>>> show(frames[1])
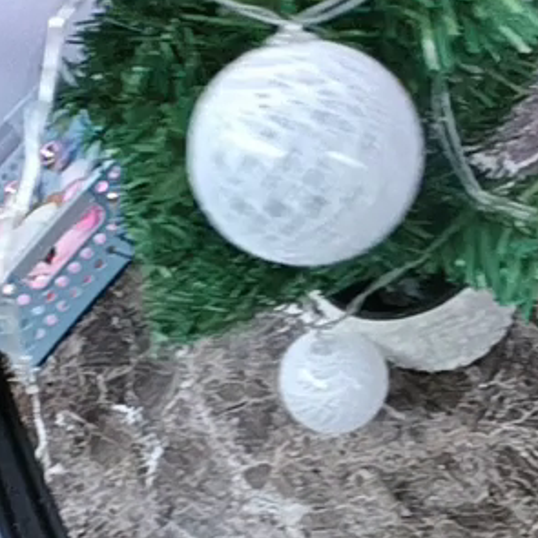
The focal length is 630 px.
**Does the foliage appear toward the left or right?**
Right

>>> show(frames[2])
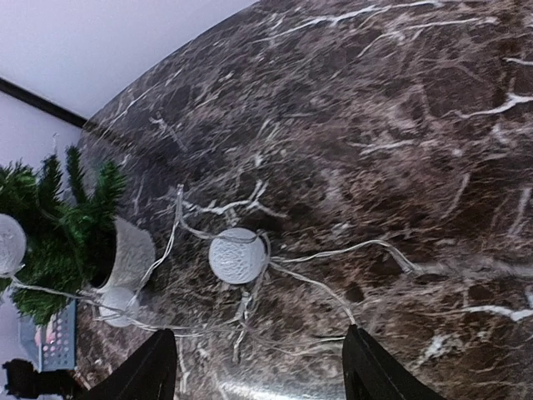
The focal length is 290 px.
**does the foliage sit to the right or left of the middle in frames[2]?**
Left

